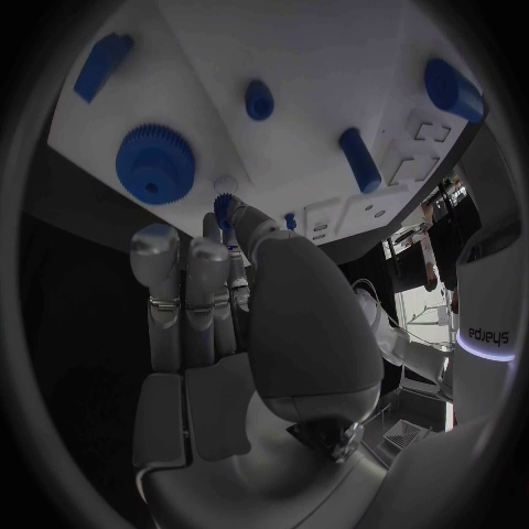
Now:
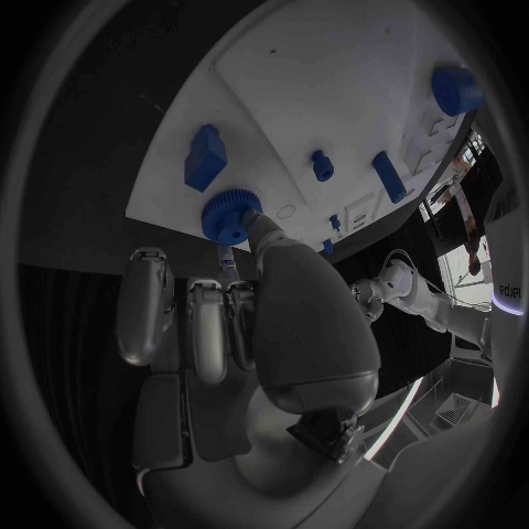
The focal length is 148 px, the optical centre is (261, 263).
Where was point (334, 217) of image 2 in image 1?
[290, 216]
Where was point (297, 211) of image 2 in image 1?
[240, 189]
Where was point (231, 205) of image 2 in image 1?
[145, 147]
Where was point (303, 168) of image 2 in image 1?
[235, 105]
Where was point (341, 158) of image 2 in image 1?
[294, 111]
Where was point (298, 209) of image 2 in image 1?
[241, 188]
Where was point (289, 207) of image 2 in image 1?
[229, 180]
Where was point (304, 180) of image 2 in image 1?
[239, 129]
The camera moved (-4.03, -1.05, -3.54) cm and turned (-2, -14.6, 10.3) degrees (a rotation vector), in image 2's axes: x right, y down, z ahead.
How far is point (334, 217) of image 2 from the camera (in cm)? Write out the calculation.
Match in image 1: (290, 216)
Lens distortion: too large to triangulate
Depth: about 21.3 cm
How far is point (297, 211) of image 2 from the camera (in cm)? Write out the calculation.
Match in image 1: (240, 189)
Lens distortion: too large to triangulate
Depth: about 17.4 cm
